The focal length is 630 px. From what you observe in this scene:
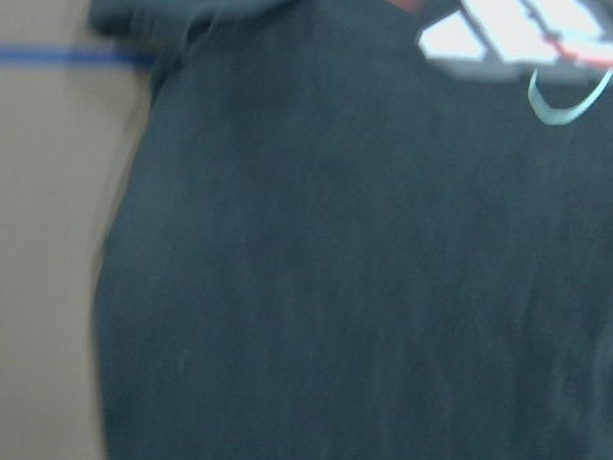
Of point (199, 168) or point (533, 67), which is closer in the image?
point (199, 168)

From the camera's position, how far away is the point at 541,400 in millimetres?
307

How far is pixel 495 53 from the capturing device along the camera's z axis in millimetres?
373

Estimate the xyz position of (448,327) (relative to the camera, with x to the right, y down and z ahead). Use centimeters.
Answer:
(6.7, 4.6, 30.5)

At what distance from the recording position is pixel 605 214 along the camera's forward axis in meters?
0.359

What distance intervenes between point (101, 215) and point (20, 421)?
90 millimetres

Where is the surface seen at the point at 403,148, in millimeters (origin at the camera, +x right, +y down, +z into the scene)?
(50, -42, 325)

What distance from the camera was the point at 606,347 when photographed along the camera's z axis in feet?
1.077

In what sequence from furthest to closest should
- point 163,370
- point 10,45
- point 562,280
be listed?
point 562,280 → point 10,45 → point 163,370

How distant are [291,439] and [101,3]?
0.730 feet

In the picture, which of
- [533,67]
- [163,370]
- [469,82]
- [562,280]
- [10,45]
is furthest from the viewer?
[533,67]

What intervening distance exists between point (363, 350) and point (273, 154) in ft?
0.332

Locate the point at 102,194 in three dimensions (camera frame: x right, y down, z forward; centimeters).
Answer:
(-9.1, -1.6, 27.5)

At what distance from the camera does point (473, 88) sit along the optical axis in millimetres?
356

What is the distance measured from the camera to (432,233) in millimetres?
316

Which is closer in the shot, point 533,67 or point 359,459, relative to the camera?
point 359,459

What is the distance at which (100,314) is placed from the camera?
0.257 meters

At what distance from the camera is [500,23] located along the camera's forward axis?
1.256ft

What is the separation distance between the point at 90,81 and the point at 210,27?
0.066 metres

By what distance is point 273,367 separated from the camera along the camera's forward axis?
272 mm

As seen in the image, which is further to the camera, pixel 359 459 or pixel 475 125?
pixel 475 125

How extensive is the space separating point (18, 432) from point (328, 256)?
0.490 ft

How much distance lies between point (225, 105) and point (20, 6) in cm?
11.0
